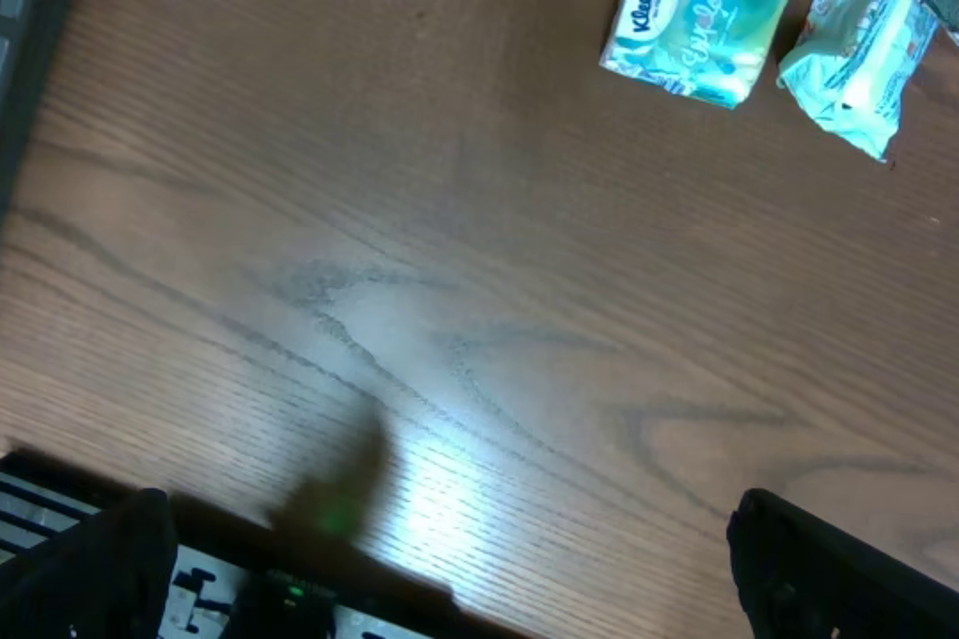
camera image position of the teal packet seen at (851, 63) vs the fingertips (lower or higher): higher
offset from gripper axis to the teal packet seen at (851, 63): right: 18 cm, up: 6 cm
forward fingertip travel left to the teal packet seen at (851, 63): 21 cm
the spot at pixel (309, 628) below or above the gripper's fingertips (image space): below
